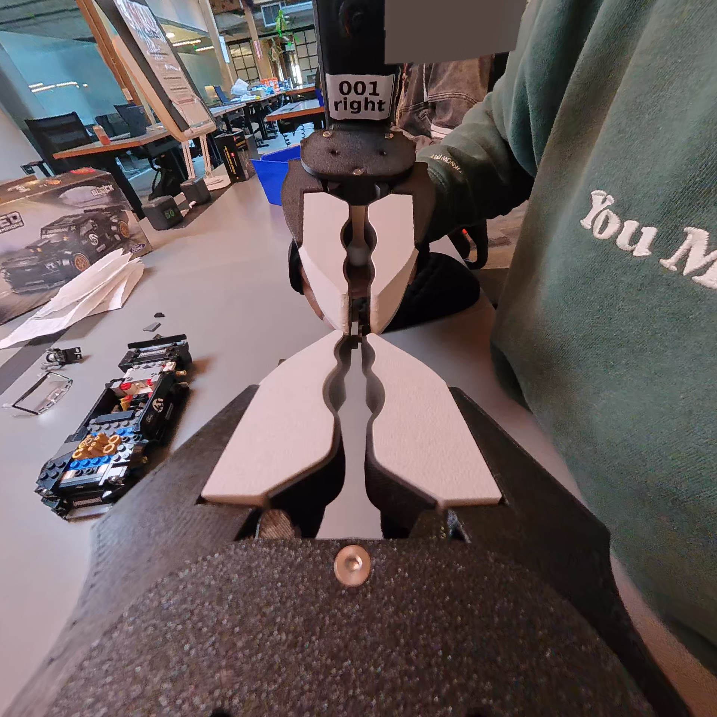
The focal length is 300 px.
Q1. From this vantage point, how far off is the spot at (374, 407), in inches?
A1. 4.0 inches.

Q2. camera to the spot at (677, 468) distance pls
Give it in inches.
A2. 4.8 inches.

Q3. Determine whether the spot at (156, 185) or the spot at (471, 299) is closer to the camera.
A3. The spot at (471, 299).

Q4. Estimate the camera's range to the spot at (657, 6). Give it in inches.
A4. 5.0 inches.

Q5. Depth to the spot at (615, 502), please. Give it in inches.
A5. 6.2 inches.

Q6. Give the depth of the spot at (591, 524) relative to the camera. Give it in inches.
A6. 2.3 inches.

